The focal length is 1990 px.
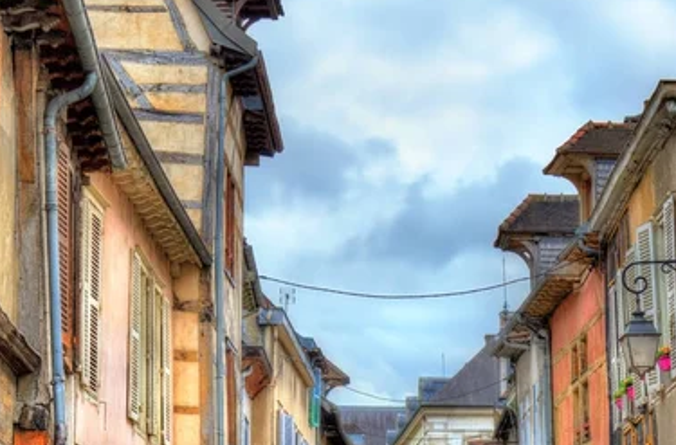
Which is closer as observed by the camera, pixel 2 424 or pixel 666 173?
pixel 2 424

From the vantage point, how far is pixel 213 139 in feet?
75.9

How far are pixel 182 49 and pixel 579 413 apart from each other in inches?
343

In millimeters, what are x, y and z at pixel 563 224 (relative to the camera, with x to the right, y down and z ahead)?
(3863, 30, 34036)

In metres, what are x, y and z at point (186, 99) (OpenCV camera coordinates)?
(-1.76, -1.42, 23.21)

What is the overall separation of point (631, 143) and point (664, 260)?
178 cm

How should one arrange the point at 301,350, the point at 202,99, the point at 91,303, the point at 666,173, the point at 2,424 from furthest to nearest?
the point at 301,350 > the point at 202,99 > the point at 666,173 > the point at 91,303 > the point at 2,424

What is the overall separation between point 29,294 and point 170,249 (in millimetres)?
8834

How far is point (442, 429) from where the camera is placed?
70.7m

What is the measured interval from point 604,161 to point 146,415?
32.8ft

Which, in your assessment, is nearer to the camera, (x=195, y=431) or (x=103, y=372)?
(x=103, y=372)

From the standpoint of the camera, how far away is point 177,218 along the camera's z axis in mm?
20009

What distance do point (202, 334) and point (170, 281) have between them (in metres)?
0.75

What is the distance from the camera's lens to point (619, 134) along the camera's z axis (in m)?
27.8

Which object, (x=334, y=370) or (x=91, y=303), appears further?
(x=334, y=370)

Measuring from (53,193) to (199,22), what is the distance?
1067 cm

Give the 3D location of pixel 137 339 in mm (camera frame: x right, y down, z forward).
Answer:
(-1959, 1148, 19529)

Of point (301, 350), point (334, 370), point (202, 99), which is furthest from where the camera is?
point (334, 370)

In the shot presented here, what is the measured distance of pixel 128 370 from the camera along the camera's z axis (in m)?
18.8

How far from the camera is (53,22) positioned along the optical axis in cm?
1244

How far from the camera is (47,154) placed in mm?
13075

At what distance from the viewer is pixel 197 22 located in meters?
23.3

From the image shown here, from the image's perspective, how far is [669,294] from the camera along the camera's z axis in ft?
64.1
